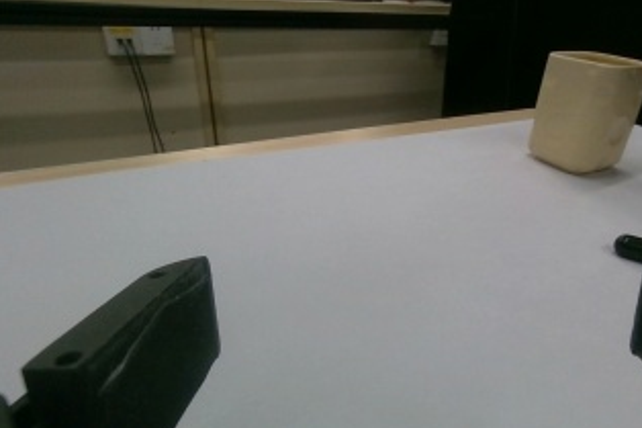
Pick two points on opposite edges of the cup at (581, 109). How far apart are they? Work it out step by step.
Real size ≈ 9.7 cm
Edge pixels: (539, 99), (634, 123)
Size in pixels = sqrt((634 - 539)^2 + (123 - 99)^2) = 98 px
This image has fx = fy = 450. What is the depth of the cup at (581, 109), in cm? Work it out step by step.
Distance from the camera = focal length * real size / size in pixels = 450 * 9.7 / 98 = 44.5 cm
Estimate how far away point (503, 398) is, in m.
0.207
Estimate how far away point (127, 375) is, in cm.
6.3
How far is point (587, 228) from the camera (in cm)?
36.0
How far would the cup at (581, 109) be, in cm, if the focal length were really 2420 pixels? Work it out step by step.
Distance from the camera = focal length * real size / size in pixels = 2420 * 9.7 / 98 = 239.5 cm
